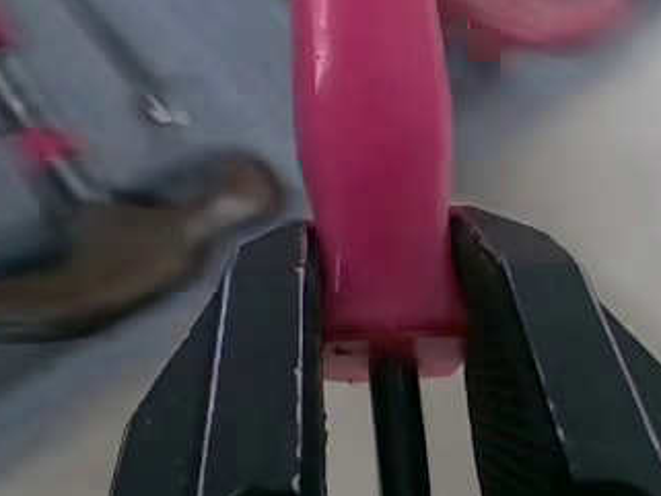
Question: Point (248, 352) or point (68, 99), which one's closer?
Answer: That would be point (248, 352).

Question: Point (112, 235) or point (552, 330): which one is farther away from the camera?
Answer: Point (112, 235) is farther.

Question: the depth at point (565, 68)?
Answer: Estimated at 201 millimetres.

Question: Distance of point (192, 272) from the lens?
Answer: 166 millimetres, roughly.

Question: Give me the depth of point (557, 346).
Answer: Its depth is about 68 millimetres.

